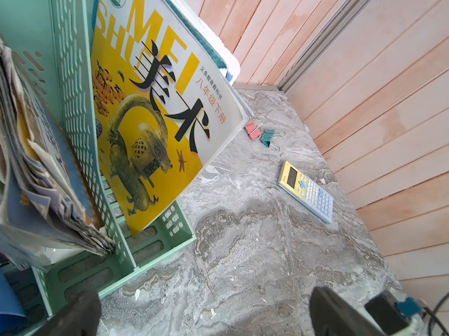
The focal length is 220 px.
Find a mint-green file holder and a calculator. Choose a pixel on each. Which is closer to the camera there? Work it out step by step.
Mint-green file holder: at (36, 5), depth ≈ 21.9 cm
Calculator: at (304, 189), depth ≈ 54.6 cm
Comparison: 21.9 < 54.6
Closer: mint-green file holder
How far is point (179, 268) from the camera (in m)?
0.349
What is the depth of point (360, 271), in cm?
52.3
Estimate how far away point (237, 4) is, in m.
0.479
